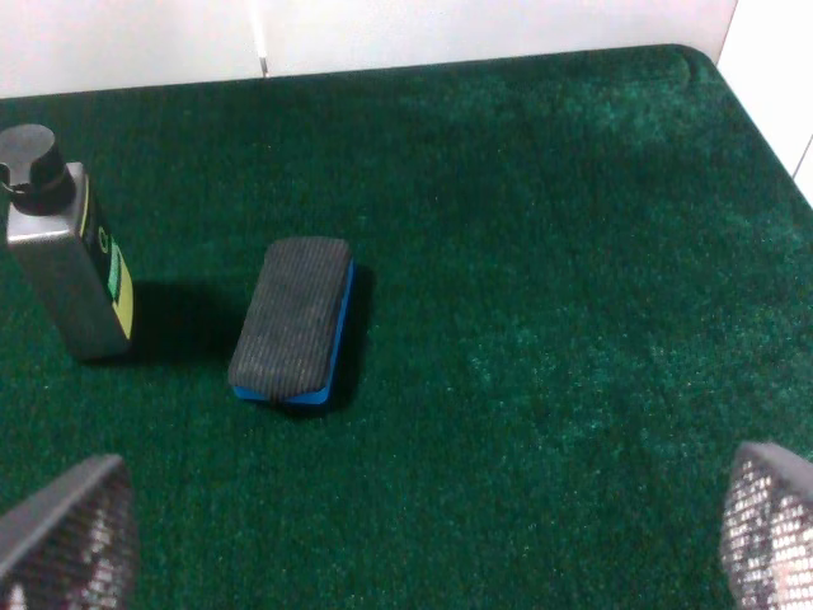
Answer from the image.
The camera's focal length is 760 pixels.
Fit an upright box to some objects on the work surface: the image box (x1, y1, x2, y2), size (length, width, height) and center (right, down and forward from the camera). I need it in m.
1. blue chalkboard eraser: [229, 236, 354, 405], [0.116, 0.056, 0.030], [-0.064, 0.011, 0.459] m

